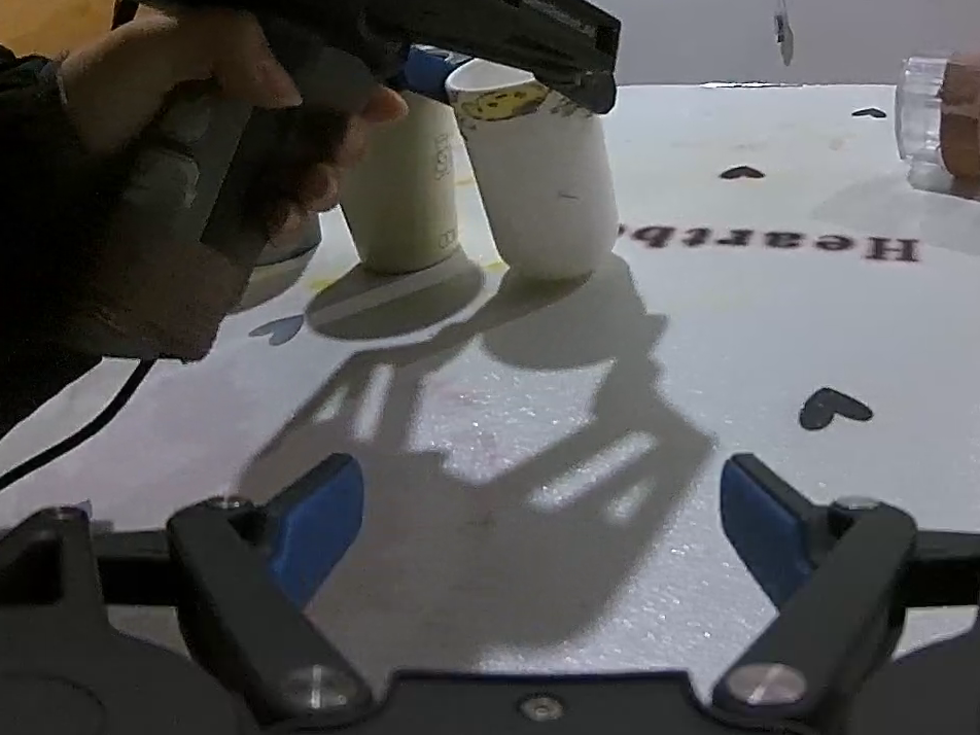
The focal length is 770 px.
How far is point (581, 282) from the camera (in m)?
0.359
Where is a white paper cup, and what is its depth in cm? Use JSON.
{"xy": [539, 160], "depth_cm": 33.0}
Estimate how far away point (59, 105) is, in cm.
15.8
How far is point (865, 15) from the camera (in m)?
1.133
